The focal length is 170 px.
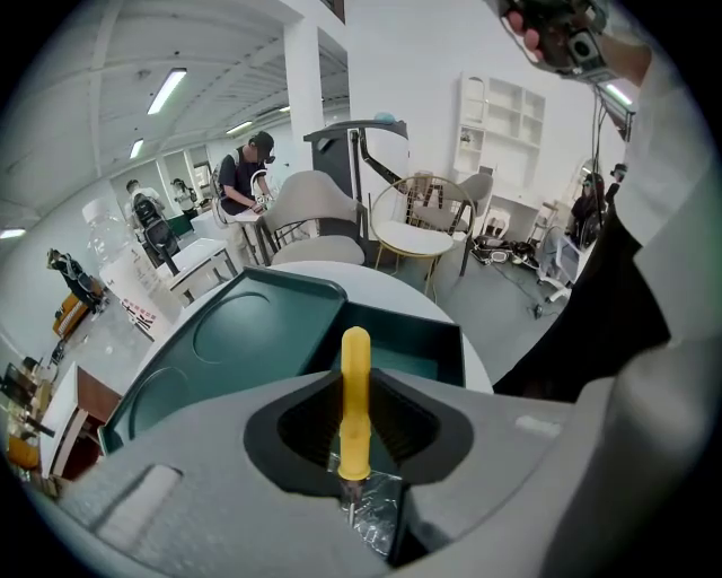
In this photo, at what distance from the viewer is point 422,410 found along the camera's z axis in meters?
0.062

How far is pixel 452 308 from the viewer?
1.075 m

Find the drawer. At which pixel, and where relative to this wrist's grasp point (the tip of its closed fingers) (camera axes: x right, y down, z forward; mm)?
[423,349], offset (64, 15, 59)

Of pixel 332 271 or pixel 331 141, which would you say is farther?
pixel 331 141

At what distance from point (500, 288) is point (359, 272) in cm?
147.1

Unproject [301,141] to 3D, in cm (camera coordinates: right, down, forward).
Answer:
(-52.8, -138.5, 130.9)

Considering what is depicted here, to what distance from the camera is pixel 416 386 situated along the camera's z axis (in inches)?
2.95

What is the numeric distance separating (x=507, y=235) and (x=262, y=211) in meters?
2.834

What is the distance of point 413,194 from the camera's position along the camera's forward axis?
1561 millimetres

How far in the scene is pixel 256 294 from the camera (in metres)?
0.168

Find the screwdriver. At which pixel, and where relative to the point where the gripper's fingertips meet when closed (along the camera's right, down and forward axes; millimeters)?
[354,390], offset (-9, 16, -7)

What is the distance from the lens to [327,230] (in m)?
1.375

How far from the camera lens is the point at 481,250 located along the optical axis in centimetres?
148.7

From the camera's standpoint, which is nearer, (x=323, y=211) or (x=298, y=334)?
(x=298, y=334)

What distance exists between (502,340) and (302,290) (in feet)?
4.138

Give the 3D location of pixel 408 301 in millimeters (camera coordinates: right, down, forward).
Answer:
(79, 25, 252)

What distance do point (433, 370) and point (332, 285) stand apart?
14.4 centimetres

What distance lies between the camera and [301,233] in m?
2.003

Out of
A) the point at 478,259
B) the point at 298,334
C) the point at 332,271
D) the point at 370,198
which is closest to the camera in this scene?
the point at 298,334
